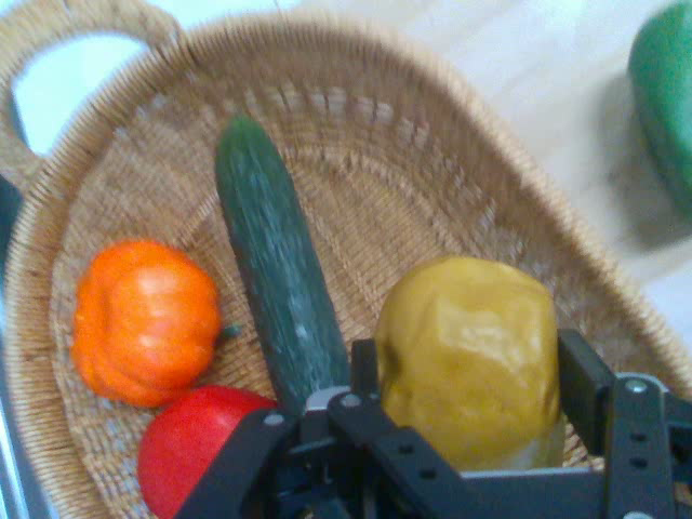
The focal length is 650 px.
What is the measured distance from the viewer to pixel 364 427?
122 millimetres

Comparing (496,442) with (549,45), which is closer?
(496,442)

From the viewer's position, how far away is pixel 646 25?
25.0 cm

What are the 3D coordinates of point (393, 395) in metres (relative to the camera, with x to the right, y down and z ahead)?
(0.012, 0.035, 0.167)

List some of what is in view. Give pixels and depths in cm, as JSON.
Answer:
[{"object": "yellow pepper", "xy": [471, 358], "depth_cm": 15.6}, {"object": "green pepper", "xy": [665, 103], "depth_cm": 24.3}]

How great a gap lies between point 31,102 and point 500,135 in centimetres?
29.0

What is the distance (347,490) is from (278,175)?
0.689ft

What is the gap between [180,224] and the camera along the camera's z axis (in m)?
0.359

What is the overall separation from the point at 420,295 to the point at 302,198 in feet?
0.598

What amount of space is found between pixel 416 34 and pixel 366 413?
0.246 m

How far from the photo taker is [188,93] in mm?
322

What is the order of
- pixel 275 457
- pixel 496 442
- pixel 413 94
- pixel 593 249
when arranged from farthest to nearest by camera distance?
pixel 413 94, pixel 593 249, pixel 496 442, pixel 275 457

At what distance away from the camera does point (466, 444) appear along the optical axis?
15.7cm

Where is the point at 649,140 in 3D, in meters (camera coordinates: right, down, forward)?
(0.120, -0.047, 0.263)

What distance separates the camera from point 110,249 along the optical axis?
321mm

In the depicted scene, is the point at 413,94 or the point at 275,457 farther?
the point at 413,94

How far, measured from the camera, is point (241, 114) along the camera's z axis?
336 millimetres

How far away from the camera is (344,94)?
310mm
